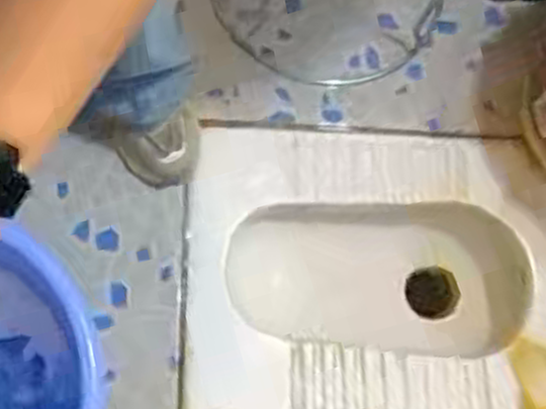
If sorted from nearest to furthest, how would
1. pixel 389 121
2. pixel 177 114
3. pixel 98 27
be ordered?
pixel 98 27, pixel 177 114, pixel 389 121

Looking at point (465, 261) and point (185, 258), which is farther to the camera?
point (465, 261)

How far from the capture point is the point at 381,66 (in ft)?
4.042

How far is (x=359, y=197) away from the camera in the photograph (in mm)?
1160

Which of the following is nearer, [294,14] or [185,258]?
[185,258]

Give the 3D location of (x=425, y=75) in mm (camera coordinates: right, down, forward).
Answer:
(225, -195, 1227)

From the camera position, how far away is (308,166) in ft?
3.792

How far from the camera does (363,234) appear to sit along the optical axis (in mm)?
1362

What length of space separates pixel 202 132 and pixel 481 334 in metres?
0.516

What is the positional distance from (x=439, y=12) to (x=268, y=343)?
0.571 metres

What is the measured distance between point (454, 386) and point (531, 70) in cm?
45.5

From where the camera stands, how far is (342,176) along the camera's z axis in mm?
1162

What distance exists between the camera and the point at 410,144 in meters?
1.195

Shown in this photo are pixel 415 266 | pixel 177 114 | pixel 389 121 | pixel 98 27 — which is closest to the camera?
pixel 98 27

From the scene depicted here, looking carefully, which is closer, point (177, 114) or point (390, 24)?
point (177, 114)

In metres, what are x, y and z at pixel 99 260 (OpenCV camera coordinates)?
(-0.230, 0.074, 1.067)

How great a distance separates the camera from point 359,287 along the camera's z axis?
1.339m

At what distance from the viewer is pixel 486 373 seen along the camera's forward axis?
44.25 inches

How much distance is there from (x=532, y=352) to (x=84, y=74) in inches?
36.37

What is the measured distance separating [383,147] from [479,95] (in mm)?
184

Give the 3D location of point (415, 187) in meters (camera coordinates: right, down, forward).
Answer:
(0.197, -0.027, 1.177)

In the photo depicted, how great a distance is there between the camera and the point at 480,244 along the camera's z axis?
1297 mm

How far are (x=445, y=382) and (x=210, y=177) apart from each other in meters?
0.400
